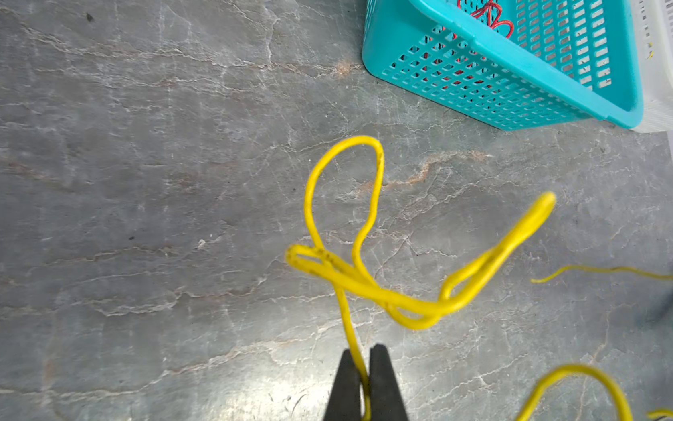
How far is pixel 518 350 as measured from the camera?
10.29 inches

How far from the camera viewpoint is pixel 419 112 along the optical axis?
0.856ft

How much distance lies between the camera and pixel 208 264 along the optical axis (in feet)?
0.60

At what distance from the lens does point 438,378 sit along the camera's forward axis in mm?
226

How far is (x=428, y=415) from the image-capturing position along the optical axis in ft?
0.71

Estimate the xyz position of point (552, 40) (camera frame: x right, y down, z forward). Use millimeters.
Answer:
(239, -175, 278)

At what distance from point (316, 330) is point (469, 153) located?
0.22m

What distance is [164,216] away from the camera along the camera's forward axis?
178 mm

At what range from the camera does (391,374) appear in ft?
0.26

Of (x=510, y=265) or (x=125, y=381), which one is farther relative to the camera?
(x=510, y=265)

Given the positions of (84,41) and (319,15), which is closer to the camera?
(84,41)

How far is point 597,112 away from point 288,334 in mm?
270

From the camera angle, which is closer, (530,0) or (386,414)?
(386,414)

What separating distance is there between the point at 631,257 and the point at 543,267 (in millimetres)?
212

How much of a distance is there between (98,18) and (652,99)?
1.746 ft

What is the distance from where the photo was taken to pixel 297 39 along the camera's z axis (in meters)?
0.23

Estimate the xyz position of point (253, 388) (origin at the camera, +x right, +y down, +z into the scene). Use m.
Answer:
(-0.053, 0.107, 0.180)
